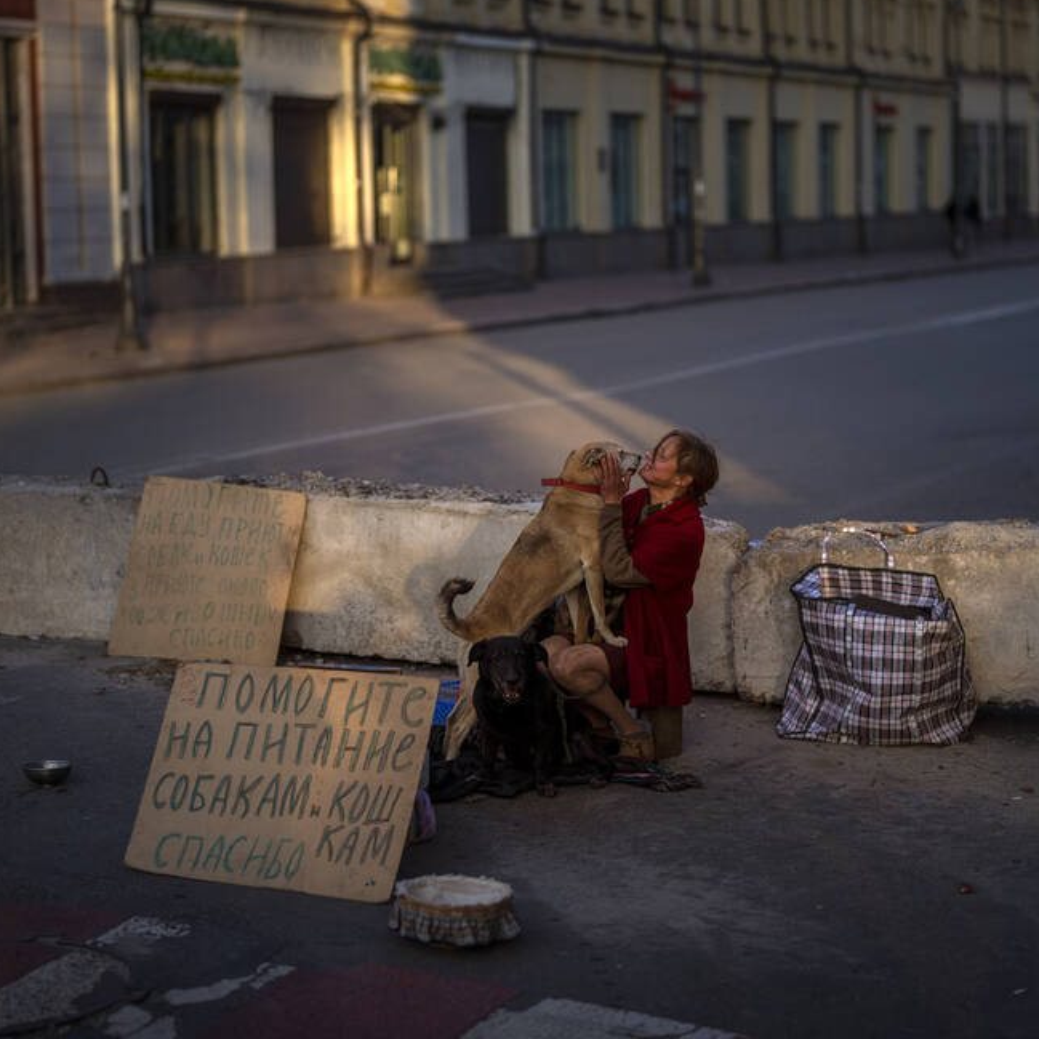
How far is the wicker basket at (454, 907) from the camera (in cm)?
523.4
